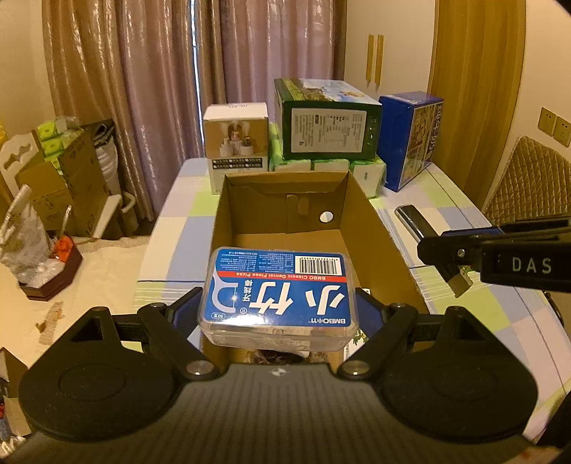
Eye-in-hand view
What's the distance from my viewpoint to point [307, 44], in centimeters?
The depth is 124.4 cm.

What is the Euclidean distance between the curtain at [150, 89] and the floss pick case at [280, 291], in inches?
It's about 61.9 in.

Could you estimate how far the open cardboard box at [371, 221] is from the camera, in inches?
Estimated at 14.1 in.

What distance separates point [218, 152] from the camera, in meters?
Its depth is about 0.541 m.

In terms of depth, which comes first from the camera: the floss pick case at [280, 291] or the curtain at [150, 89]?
The floss pick case.

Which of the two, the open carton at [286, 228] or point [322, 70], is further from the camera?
The more distant is point [322, 70].

